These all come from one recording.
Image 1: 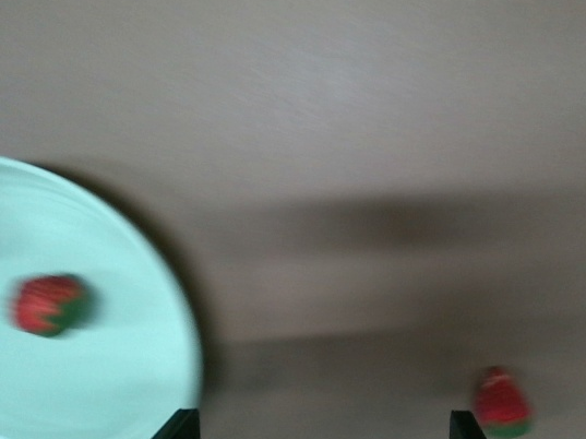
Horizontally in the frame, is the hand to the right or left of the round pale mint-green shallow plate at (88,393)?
Right

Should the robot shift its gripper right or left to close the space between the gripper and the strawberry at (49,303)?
Left

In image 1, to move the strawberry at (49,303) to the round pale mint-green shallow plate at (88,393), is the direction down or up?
Down

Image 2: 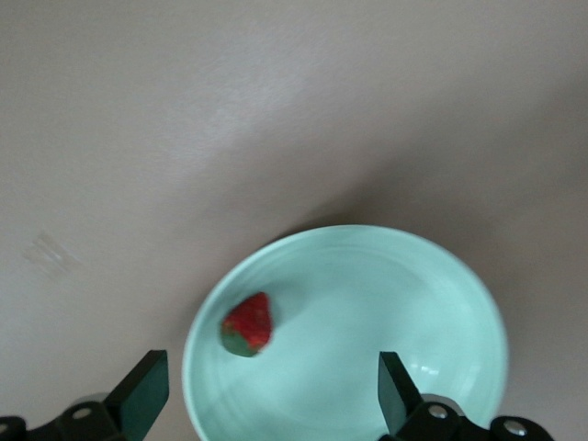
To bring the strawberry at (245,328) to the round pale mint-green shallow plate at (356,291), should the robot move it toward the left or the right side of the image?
Right

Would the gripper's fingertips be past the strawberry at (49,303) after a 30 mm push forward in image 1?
No

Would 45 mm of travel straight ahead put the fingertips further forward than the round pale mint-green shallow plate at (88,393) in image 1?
No

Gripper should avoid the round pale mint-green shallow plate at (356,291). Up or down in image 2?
Down

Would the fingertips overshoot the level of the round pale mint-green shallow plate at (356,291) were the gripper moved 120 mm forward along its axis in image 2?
Yes

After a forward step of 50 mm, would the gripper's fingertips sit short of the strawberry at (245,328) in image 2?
No

